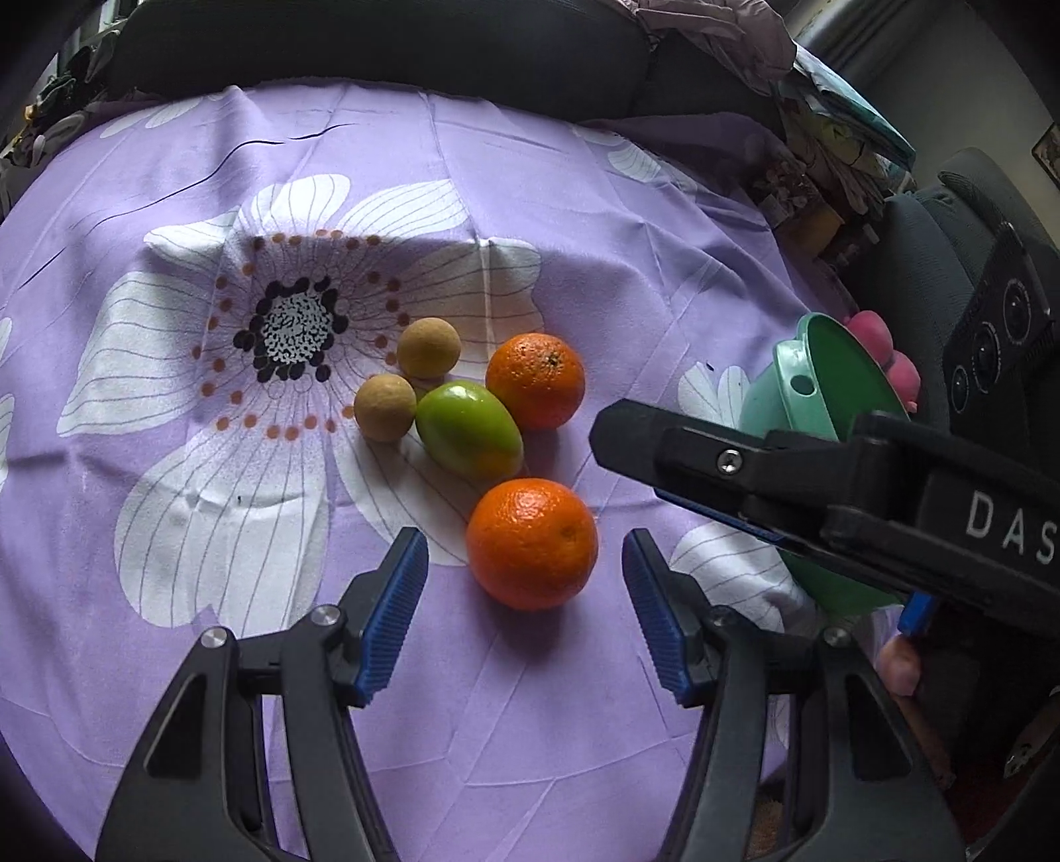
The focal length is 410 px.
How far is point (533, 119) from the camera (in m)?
0.359
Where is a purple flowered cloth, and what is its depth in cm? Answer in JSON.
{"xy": [207, 274], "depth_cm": 12.9}
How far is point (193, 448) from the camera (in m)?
0.120
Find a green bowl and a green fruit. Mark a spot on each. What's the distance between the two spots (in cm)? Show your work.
Green bowl: pixel (811, 405), depth ≈ 15.2 cm
Green fruit: pixel (469, 432), depth ≈ 14.4 cm
Offset in the image plane ≈ 15.0 cm
Depth offset = 15.2 - 14.4 = 0.8 cm
Straight-line distance = √(offset in the image plane² + depth offset²) = √(15.0² + 0.8²) = 15.0 cm
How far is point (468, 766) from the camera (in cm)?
10.3
